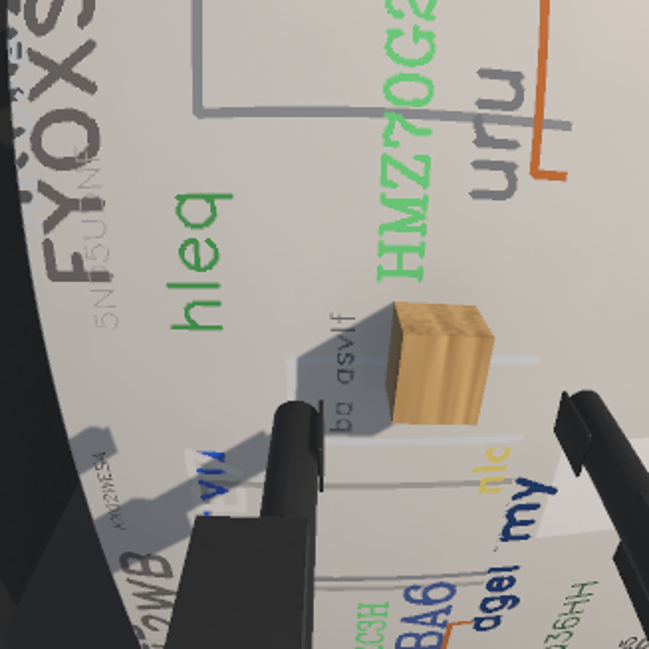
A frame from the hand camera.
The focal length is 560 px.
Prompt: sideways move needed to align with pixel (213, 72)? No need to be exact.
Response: Left by 7 cm.

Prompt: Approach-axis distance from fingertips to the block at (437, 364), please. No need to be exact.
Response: 4 cm.

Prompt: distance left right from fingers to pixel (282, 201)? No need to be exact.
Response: Left by 5 cm.

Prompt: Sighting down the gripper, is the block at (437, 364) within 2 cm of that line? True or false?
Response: True.

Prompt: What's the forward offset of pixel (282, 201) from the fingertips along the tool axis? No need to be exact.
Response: 7 cm.

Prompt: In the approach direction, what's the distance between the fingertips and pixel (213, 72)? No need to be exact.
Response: 7 cm.

